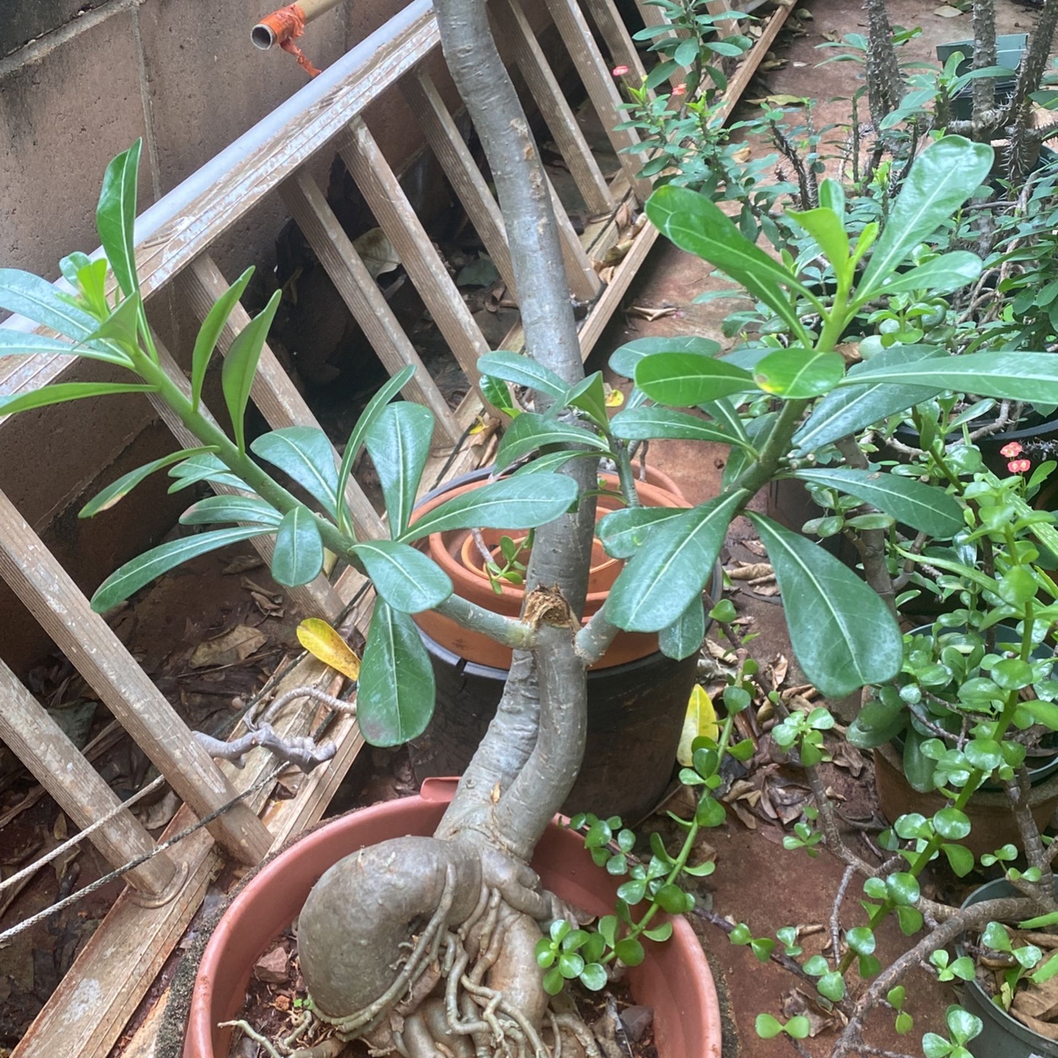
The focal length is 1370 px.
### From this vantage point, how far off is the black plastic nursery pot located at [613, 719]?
117.3 cm

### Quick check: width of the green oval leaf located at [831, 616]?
5.8 cm

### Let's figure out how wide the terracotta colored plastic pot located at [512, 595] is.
25.0 cm

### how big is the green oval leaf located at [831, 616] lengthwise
12.4 cm

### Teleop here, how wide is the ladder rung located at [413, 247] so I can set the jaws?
4.1 cm

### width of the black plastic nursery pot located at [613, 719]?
30.3 cm

